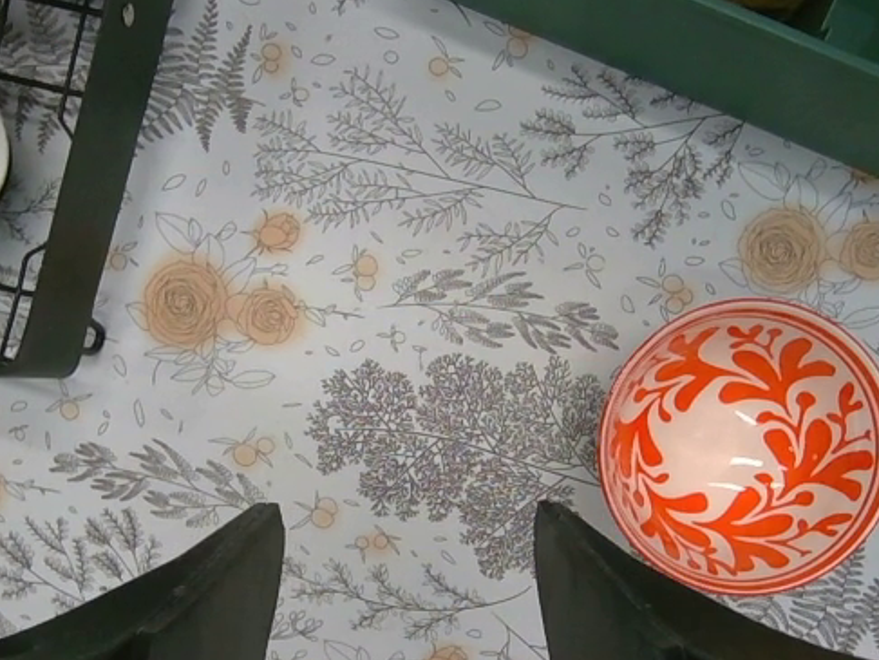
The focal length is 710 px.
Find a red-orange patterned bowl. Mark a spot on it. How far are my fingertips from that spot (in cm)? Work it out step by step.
Where the fingertips would meet: pixel (406, 518), depth ≈ 14.9 cm
Red-orange patterned bowl: pixel (747, 447), depth ≈ 31.2 cm
Forward = object depth - fingertip depth = 31.2 - 14.9 = 16.3 cm
Right of the fingertips ≈ 14.9 cm
Down from the fingertips ≈ -1.0 cm
Total distance = sqrt(forward^2 + right^2 + down^2) = sqrt(16.3^2 + 14.9^2 + (-1.0)^2) = 22.1 cm
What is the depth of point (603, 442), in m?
0.27
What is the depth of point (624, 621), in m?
0.09
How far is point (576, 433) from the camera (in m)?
0.33
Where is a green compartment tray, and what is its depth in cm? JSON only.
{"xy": [872, 84], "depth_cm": 24.3}
